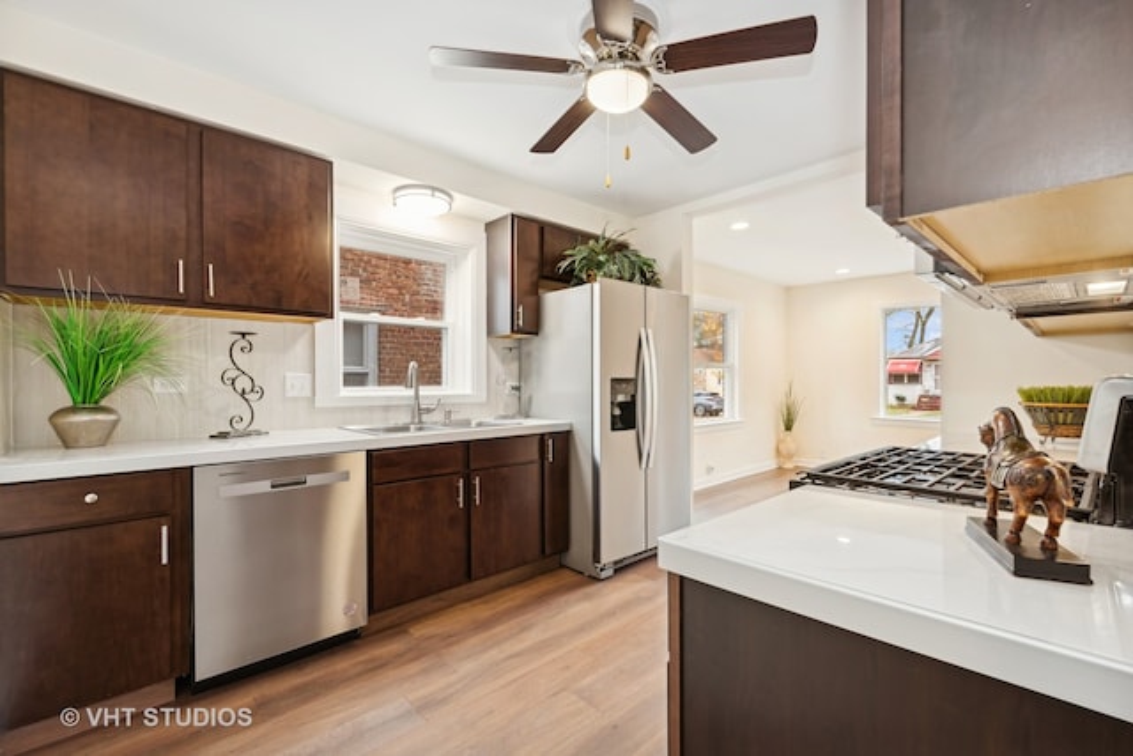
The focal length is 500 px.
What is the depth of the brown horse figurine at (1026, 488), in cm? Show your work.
Edge pixels: (1006, 407), (1016, 545)
Real span: about 19.8 cm
Span in the image = sqrt((1016 - 1006)^2 + (545 - 407)^2) = 138 px
Depth = focal length * real span / span in the image = 500 * 19.8 / 138 = 71.7 cm
